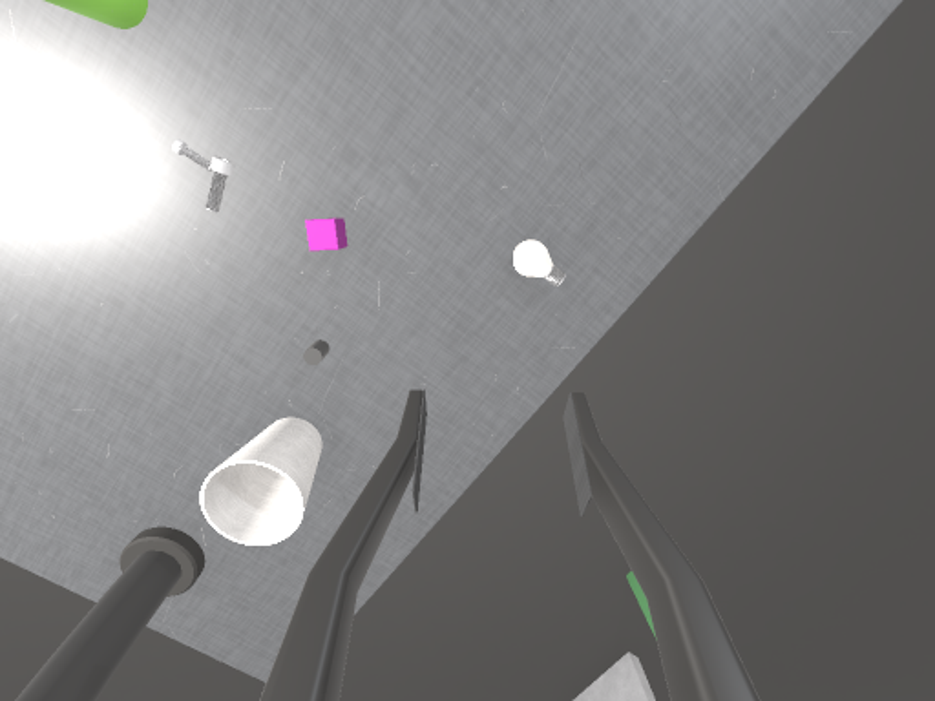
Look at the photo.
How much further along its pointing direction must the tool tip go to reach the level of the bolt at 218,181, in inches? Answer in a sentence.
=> Along where the gripper points, the separation between its tips and the bolt at 218,181 is 12.0 in.
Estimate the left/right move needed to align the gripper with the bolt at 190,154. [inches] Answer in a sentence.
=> With respect to the gripper tips, the lateral displacement of the bolt at 190,154 is 10.5 in to the left.
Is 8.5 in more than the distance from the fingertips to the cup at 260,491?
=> No.
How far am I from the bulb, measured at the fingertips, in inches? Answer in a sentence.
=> The distance from the fingertips to the bulb is 11.7 in.
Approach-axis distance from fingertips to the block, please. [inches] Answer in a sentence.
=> The forward offset of the block from the gripper's fingertips along the approach axis is 10.6 in.
